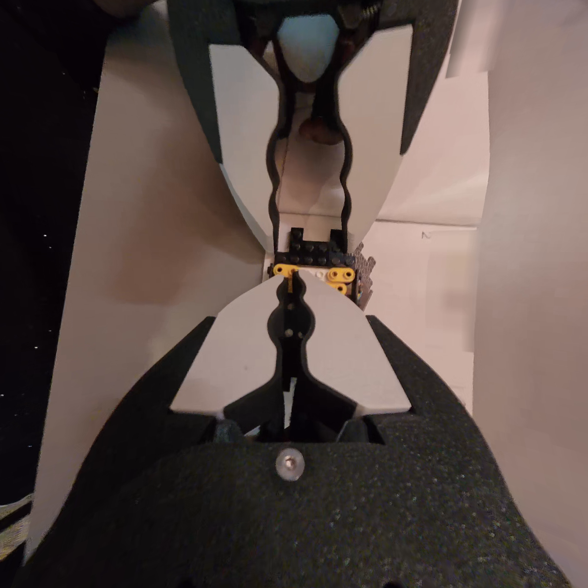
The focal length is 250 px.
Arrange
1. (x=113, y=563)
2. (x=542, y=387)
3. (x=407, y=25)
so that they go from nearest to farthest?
(x=113, y=563) < (x=407, y=25) < (x=542, y=387)

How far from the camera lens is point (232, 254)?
0.163 meters

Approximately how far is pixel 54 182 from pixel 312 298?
0.212 m

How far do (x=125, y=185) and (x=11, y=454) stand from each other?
21.4 cm

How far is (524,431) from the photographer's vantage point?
0.138 metres

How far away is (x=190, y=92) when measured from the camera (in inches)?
3.91

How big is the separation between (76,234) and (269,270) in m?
0.142

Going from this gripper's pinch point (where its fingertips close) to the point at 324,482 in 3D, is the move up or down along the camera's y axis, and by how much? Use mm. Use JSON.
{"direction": "down", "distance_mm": 46}

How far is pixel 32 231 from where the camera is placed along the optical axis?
173 millimetres

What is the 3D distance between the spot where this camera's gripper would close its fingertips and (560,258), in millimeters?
158

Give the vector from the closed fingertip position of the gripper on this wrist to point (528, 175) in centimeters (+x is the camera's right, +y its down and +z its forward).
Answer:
(14.5, -6.3, 0.7)

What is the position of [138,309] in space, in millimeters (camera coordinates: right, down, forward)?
(-104, 11, 165)

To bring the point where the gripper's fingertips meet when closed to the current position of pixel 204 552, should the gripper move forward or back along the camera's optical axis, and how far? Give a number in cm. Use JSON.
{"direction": "back", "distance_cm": 10.5}

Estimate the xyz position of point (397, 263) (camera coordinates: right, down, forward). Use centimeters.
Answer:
(6.4, -1.9, 15.3)

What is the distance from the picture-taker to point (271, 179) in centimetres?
11.8

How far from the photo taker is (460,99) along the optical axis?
160 mm

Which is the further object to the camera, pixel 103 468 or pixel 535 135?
pixel 535 135

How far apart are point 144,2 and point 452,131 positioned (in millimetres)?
223

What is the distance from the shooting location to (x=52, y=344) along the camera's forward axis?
175 millimetres

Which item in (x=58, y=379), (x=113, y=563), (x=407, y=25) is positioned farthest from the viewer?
(x=58, y=379)

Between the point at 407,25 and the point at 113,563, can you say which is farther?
the point at 407,25

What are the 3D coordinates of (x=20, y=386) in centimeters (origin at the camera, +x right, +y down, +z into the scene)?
(-18.9, 6.4, 17.0)

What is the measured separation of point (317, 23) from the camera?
9.6 cm

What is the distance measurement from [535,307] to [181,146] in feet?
0.817

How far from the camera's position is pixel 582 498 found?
0.132 meters

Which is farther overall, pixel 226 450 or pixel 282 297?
pixel 282 297

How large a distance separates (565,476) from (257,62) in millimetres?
250
